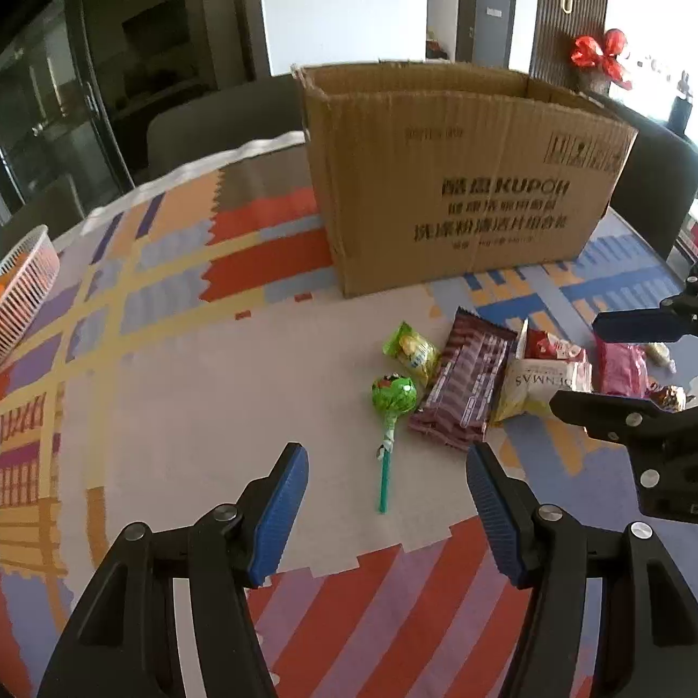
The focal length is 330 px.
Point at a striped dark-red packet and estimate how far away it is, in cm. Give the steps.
Pixel: (464, 389)
Opposite edges: (437, 368), (497, 395)
Size in the image = √((497 − 437)² + (395 − 368)²) = 66 px
Real size ≈ 4.1 cm
Distance from the camera = focal length × real size ÷ size in the image = 330 × 4.1 ÷ 66 = 20.5 cm
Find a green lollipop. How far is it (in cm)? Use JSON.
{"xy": [395, 396], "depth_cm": 18.0}
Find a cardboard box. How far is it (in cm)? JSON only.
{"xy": [443, 168], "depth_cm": 16.2}
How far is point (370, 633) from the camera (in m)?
0.130
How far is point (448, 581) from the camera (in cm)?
14.5
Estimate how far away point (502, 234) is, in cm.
22.1
